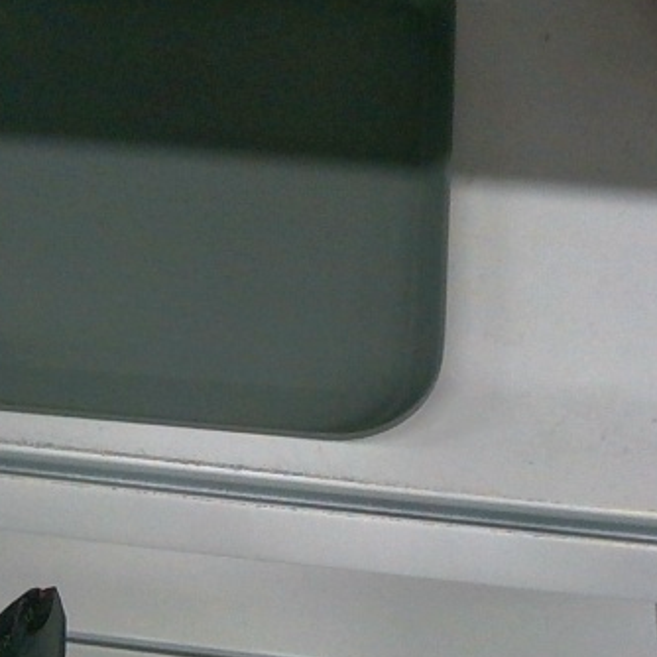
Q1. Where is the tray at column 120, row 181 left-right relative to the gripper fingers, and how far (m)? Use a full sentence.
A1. In the left-right direction, the tray at column 120, row 181 is displaced from the claw by 0.083 meters to the left.

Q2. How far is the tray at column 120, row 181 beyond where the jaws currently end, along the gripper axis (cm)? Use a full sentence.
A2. Along the gripper's pointing direction, the tray at column 120, row 181 lies ahead of the fingertips by 23.5 centimeters.

